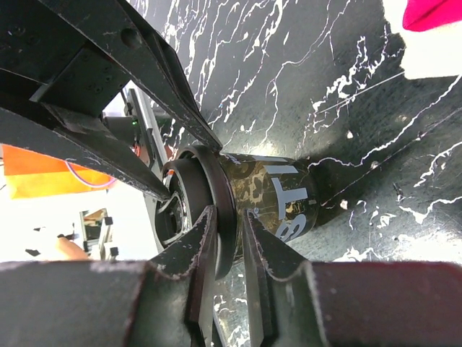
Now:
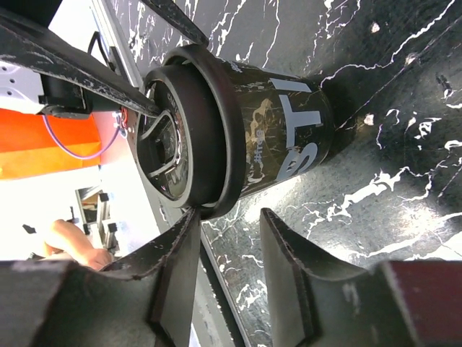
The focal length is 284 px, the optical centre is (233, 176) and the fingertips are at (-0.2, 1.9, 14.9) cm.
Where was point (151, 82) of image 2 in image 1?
[167, 170]
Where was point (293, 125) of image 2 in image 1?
[284, 201]
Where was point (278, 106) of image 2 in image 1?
[270, 186]
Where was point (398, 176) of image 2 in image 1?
[364, 254]
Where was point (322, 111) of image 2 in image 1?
[308, 188]
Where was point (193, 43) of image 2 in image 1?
[204, 146]
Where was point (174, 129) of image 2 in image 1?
[181, 208]
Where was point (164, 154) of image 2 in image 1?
[176, 225]
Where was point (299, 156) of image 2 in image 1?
[290, 225]
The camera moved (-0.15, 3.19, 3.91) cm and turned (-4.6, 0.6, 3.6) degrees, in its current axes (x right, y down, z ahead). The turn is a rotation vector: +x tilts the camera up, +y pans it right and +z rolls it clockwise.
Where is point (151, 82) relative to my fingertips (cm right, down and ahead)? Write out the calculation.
Same point in image 1: (167, 170)
Lens distortion: small
Without the rotation = (167, 170) rotated by (4.6, -0.6, -3.6) degrees = (163, 151)
Disparity in y = 151 − 82 = 69 px
Pixels from centre = 151 − 176 = -25 px
Depth = (focal length × move down − pixels from centre × move ahead) ÷ disparity = (284 × 3.19 − (-25) × 3.91) ÷ 69 = (905.96 − (-97.75)) ÷ 69 = 1003.71 ÷ 69 = 14.5 cm
Right of the camera = (x − centre x) × depth ÷ focal length = (151 − 233) × 14.5 ÷ 284 = -4.2 cm
Down from the camera = (y − centre y) × depth ÷ focal length = (82 − 176) × 14.5 ÷ 284 = -4.8 cm
From the fingertips = (right, down, depth) − fingertips = (-4.2, -4.8, 14.5) − (-0.2, 1.9, 14.9) = (-4.0, -6.7, -0.4) cm
Between the fingers? no
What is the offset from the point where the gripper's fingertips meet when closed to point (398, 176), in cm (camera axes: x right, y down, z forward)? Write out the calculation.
Same point in image 1: (364, 254)
Lens distortion: small
Without the rotation = (364, 254) rotated by (4.6, -0.6, -3.6) degrees = (362, 222)
Disparity in y = 222 − 176 = 46 px
Pixels from centre = 222 − 176 = 46 px
Depth = (focal length × move down − pixels from centre × move ahead) ÷ disparity = (284 × 3.19 − 46 × 3.91) ÷ 46 = (905.96 − 179.86) ÷ 46 = 726.1 ÷ 46 = 15.8 cm
Right of the camera = (x − centre x) × depth ÷ focal length = (398 − 233) × 15.8 ÷ 284 = 9.2 cm
Down from the camera = (y − centre y) × depth ÷ focal length = (176 − 176) × 15.8 ÷ 284 = 0.0 cm
From the fingertips = (right, down, depth) − fingertips = (9.2, 0.0, 15.8) − (-0.2, 1.9, 14.9) = (9.4, -1.9, 0.9) cm
Between the fingers? no
